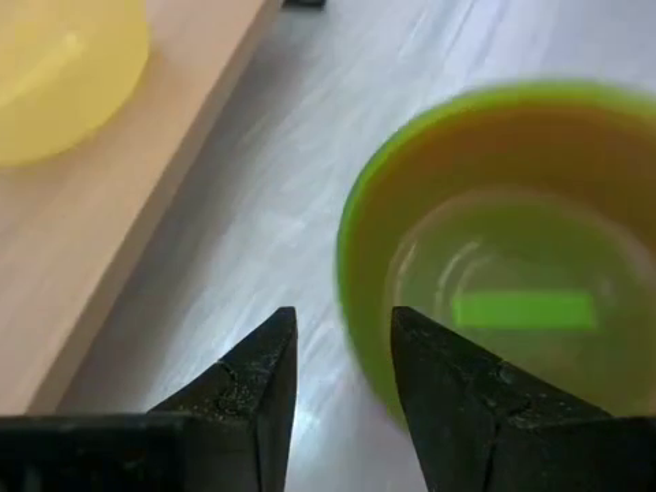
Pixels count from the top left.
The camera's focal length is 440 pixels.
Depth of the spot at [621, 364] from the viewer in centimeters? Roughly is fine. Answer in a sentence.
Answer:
The camera is separated from the spot at [621, 364] by 14 centimeters.
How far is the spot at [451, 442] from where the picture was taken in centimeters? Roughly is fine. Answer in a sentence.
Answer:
Along the camera's viewing axis, the spot at [451, 442] is 7 centimeters out.
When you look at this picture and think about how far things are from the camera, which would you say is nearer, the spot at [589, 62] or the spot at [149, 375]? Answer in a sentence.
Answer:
Between the spot at [589, 62] and the spot at [149, 375], the lens is nearest to the spot at [149, 375].
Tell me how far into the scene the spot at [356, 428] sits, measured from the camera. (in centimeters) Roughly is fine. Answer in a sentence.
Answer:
The distance between the camera and the spot at [356, 428] comes out to 16 centimeters.
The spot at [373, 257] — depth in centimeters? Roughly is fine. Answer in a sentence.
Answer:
Looking through the camera, the spot at [373, 257] is about 15 centimeters away.
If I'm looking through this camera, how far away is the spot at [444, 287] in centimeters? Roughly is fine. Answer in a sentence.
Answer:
The spot at [444, 287] has a depth from the camera of 16 centimeters.
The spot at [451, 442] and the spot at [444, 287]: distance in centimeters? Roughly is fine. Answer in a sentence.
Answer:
The estimated distance from the spot at [444, 287] to the spot at [451, 442] is 9 centimeters.
